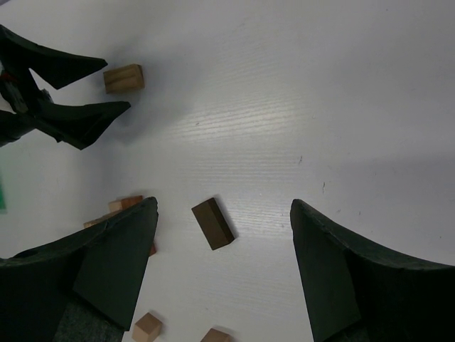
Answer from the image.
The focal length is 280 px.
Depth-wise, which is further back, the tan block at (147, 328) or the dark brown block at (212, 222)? the tan block
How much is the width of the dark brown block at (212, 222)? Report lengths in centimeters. 3.2 centimeters
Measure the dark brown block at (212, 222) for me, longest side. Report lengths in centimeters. 5.8 centimeters
